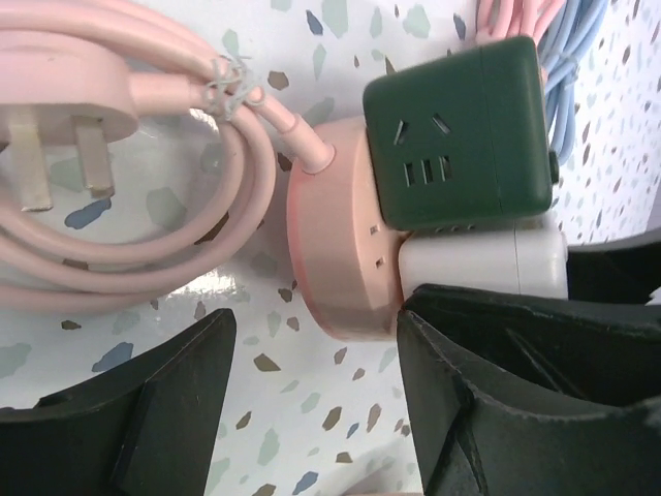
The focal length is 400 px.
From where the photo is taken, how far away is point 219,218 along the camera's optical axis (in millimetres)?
156

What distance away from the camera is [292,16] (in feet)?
0.567

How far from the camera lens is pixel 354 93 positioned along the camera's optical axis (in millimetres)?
203

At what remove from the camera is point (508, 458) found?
0.058 m

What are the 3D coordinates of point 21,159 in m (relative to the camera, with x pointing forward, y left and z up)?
(0.094, 0.075, 0.022)

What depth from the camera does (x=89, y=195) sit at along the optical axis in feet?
0.460

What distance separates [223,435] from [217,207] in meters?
0.119

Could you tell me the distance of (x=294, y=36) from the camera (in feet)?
0.575

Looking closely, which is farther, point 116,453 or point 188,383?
point 188,383

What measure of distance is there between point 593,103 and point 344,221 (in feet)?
1.223

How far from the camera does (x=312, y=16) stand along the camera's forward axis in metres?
0.178

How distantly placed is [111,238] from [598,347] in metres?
0.168

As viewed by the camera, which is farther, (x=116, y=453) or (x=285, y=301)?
(x=285, y=301)

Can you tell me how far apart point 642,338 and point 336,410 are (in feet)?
0.585

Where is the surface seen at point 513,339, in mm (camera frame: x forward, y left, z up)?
(131, -58, -29)

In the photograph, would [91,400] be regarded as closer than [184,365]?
Yes

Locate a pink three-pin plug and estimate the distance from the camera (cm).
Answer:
(62, 114), 9.5 cm

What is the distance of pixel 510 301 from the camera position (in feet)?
0.430

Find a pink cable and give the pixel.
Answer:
(155,251)
